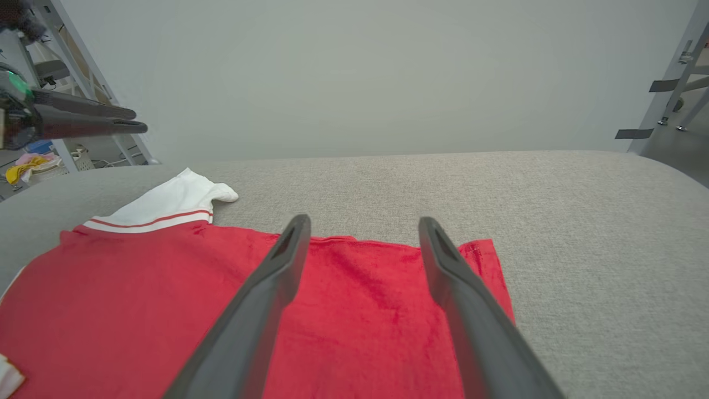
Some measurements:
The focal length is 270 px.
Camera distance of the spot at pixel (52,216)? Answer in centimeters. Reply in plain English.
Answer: Depth: 35 centimetres.
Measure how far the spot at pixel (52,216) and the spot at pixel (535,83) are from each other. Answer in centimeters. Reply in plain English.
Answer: Looks like 79 centimetres.
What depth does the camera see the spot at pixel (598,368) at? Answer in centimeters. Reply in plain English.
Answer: Around 15 centimetres.
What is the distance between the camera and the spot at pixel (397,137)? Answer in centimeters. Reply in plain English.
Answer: Looks like 60 centimetres.
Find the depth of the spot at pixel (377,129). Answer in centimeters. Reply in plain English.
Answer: It's about 59 centimetres away.
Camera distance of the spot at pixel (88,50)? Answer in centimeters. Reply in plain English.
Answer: I'd say 60 centimetres.
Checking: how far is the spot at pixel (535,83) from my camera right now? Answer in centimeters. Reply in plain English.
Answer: Estimated at 48 centimetres.
